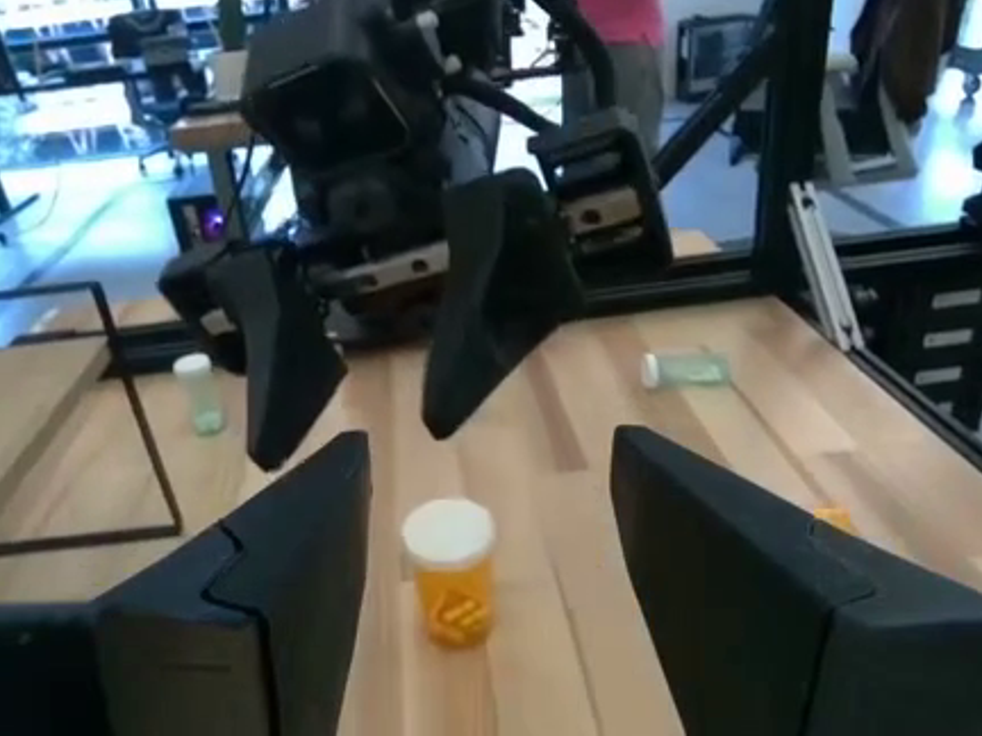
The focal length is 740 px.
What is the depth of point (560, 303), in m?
0.24
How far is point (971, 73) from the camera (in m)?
3.57
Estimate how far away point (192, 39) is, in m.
3.49
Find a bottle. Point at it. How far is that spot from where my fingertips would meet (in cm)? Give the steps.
Where the fingertips would meet: pixel (489, 462), depth ~ 11.0 cm
Bottle: pixel (210, 414), depth ~ 58.9 cm
Forward = object depth - fingertip depth = 58.9 - 11.0 = 47.9 cm
Right of the fingertips ~ -17.9 cm
Down from the fingertips ~ 4.5 cm
Distance = sqrt(forward**2 + right**2 + down**2) = sqrt(47.9**2 + (-17.9)**2 + 4.5**2) = 51.3 cm
